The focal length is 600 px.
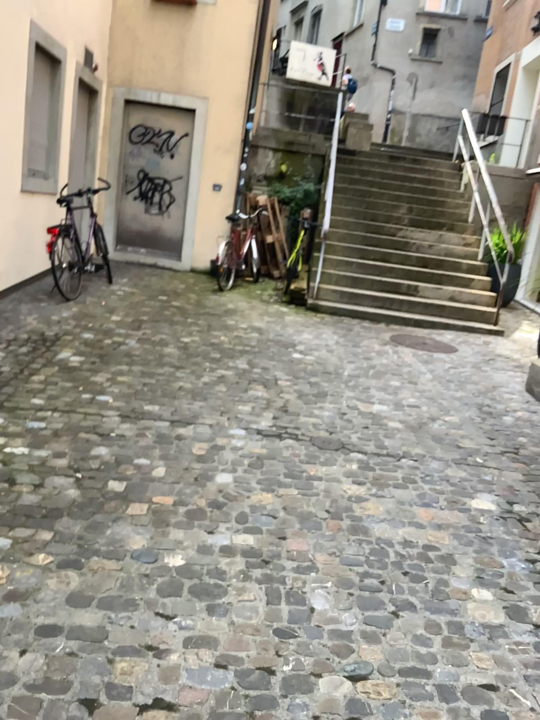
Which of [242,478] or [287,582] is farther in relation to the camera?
[242,478]

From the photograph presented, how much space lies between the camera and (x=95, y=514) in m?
2.58

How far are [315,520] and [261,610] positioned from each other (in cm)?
66

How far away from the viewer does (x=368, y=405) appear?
4195mm

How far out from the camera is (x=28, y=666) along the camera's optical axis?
1.83 m

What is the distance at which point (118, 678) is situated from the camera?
5.97 ft

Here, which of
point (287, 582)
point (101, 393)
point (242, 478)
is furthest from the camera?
point (101, 393)

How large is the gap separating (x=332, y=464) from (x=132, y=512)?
115 centimetres

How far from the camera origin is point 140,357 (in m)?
4.52

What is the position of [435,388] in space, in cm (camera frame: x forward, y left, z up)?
(475, -131, -28)

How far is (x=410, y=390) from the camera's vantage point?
4.60m

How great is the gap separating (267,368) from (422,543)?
7.36ft

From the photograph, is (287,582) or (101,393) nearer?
(287,582)

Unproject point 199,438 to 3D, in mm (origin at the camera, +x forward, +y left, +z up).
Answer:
(3385, 388, -485)

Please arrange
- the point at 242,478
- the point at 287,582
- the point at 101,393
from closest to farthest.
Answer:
1. the point at 287,582
2. the point at 242,478
3. the point at 101,393

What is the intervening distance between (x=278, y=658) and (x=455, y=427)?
7.92ft

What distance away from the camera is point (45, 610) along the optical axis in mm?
2045

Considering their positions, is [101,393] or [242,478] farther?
[101,393]

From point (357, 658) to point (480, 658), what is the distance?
437 mm

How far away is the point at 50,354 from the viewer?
4.36m

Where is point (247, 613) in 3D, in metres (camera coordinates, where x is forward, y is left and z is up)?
(2.14, 0.08, -0.92)

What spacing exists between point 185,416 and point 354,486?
113 cm

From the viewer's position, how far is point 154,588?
2.21 metres
